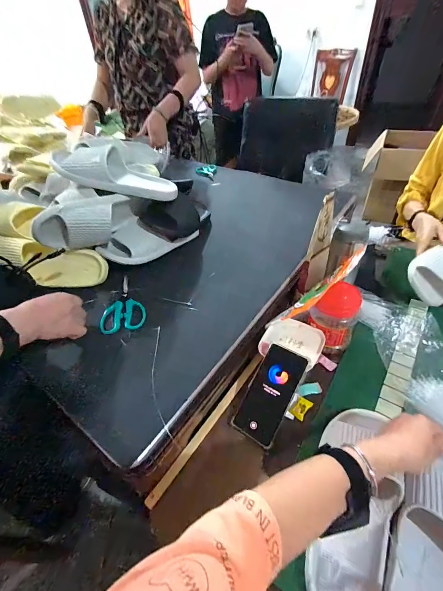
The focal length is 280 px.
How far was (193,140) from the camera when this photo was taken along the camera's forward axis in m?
1.385

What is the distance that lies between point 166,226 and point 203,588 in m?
0.644

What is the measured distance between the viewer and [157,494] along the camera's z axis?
43.5 centimetres

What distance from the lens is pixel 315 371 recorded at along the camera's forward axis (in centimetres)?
57.0

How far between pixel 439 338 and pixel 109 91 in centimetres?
167.8

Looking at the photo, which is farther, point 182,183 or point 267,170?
point 267,170

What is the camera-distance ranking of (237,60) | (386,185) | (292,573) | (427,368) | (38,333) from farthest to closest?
(386,185), (237,60), (427,368), (38,333), (292,573)

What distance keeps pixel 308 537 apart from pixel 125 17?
1614 mm

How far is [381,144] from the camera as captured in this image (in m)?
1.964

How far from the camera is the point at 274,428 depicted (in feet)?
1.557

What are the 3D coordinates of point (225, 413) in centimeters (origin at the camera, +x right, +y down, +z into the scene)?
(0.7, 21.7, 51.6)

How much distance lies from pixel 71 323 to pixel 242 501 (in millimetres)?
388

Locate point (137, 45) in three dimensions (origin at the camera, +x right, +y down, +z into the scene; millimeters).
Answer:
(-324, -971, 1091)

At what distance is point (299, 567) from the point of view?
36.2 cm

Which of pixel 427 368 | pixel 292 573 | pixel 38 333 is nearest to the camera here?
pixel 292 573

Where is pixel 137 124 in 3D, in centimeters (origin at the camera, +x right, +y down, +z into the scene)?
(-38.1, -77.2, 127.0)

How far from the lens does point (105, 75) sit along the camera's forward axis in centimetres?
131.6

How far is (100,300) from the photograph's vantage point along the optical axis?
609 millimetres

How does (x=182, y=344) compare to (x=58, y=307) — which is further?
(x=182, y=344)

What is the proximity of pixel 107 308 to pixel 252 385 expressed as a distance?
336 mm

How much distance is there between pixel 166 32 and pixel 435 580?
5.161 feet

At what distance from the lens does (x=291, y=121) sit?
1494 mm

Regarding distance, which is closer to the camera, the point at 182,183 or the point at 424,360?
the point at 424,360
